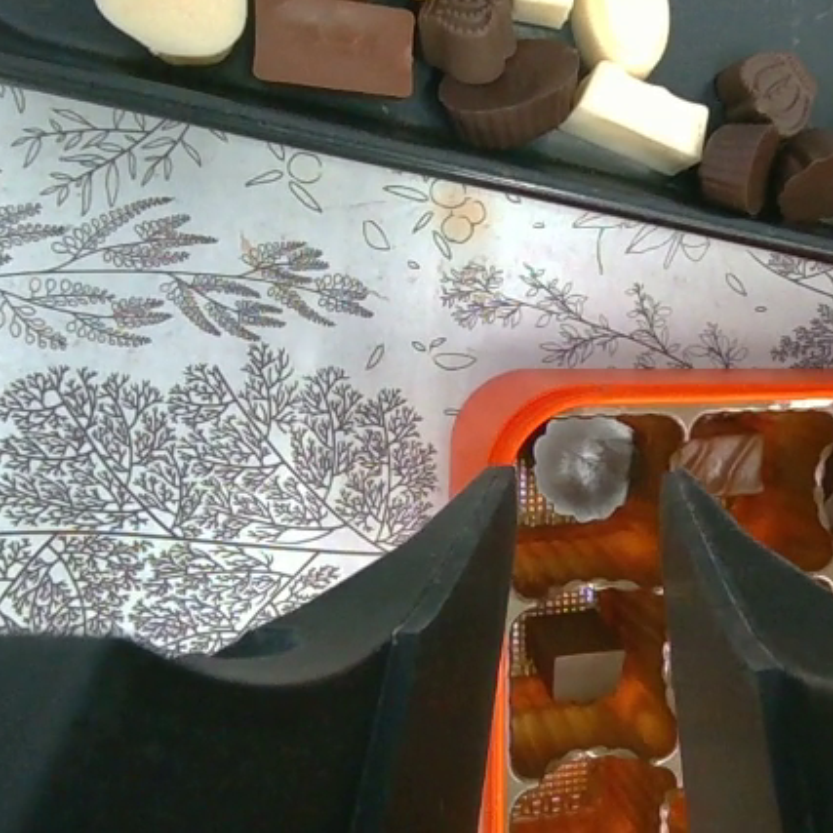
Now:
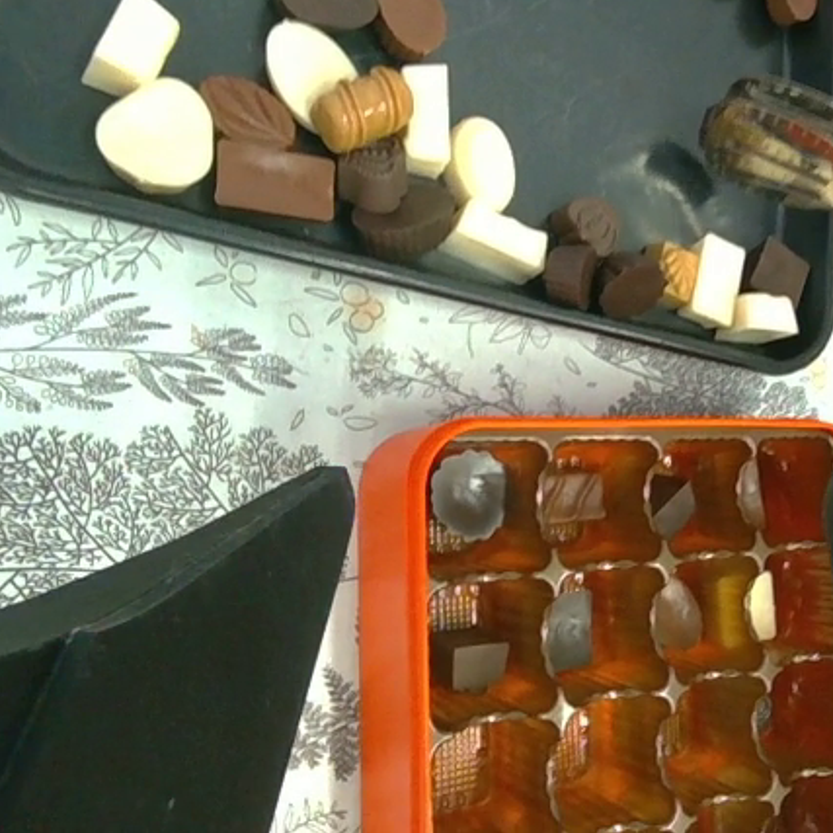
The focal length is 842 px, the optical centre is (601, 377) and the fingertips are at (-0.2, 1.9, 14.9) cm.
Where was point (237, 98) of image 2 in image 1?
out of view
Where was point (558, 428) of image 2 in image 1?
[701, 400]
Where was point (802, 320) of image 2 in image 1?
out of view
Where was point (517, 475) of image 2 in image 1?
[647, 443]
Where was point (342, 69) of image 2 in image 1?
out of view
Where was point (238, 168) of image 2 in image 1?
[284, 27]
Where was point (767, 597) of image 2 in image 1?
out of view
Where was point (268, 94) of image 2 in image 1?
out of view
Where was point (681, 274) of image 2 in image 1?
out of view
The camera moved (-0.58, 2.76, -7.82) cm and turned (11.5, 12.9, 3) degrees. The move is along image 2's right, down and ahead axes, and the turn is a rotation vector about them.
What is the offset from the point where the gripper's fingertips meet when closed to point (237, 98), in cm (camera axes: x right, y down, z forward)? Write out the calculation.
Same point in image 1: out of view, so can't triangulate
Depth by eye ≈ 26.5 cm
Right of the camera ≈ -11.6 cm
Down from the camera ≈ -8.9 cm
From the fingertips = (right, down, depth) − fingertips = (-11.6, -8.9, 26.5) − (-0.2, 1.9, 14.9) = (-11.4, -10.8, 11.6) cm
If I closed now, would that point be between the fingertips? no
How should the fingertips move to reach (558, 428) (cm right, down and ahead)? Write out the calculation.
Same point in image 1: (701, 400)
Lens distortion: small
Corrected for the turn = (701, 400) rotated by (-11.5, -12.9, -3) degrees = (516, 572)
Shift in y = 572 − 428 = 144 px
Pixels from centre = 572 − 377 = 195 px
Depth = (focal length × move down − pixels from centre × move ahead) ÷ shift = (842 × 2.76 − 195 × (-7.82)) ÷ 144 = (2323.92 − (-1524.9)) ÷ 144 = 3848.82 ÷ 144 = 26.7 cm
Right of the camera = (x − centre x) × depth ÷ focal length = (558 − 601) × 26.7 ÷ 842 = -1.4 cm
Down from the camera = (y − centre y) × depth ÷ focal length = (428 − 377) × 26.7 ÷ 842 = 1.6 cm
From the fingertips = (right, down, depth) − fingertips = (-1.4, 1.6, 26.7) − (-0.2, 1.9, 14.9) = (-1.2, -0.3, 11.8) cm
If I closed now, would that point be between the fingertips? no
